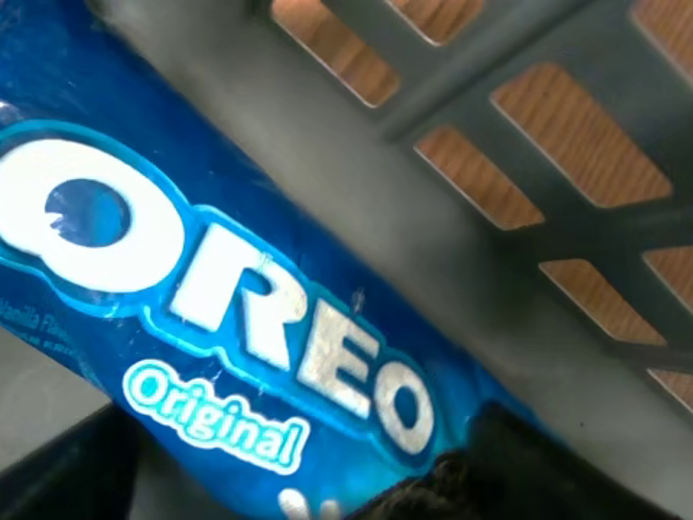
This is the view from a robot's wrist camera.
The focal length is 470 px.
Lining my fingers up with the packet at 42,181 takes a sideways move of 1.5 inches left.
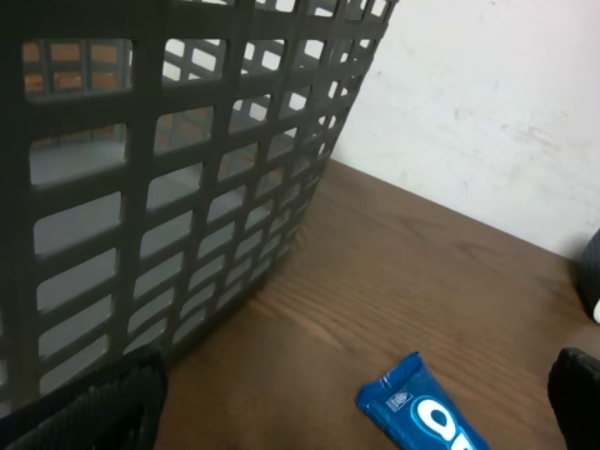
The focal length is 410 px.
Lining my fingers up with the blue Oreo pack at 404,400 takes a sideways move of 1.3 inches right.
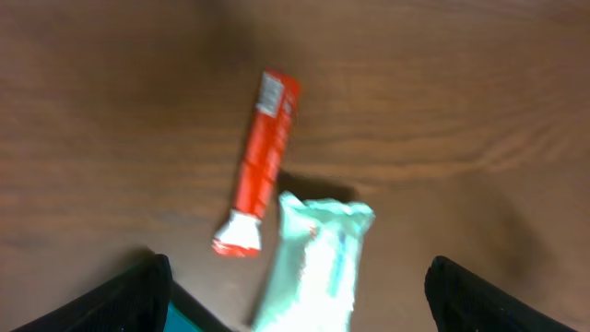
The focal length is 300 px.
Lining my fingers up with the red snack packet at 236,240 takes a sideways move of 1.8 inches left.
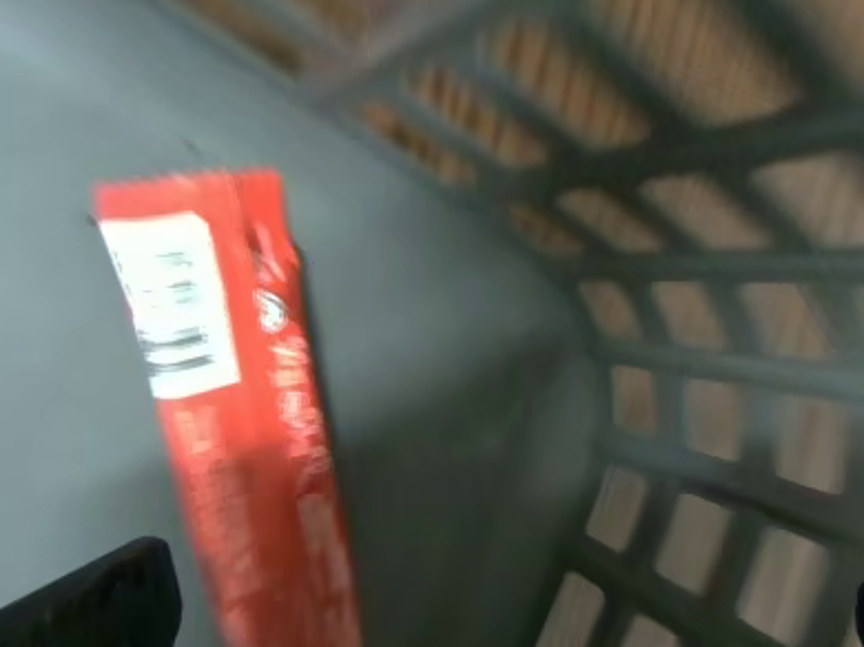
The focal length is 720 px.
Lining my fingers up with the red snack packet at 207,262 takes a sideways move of 2.2 inches left.
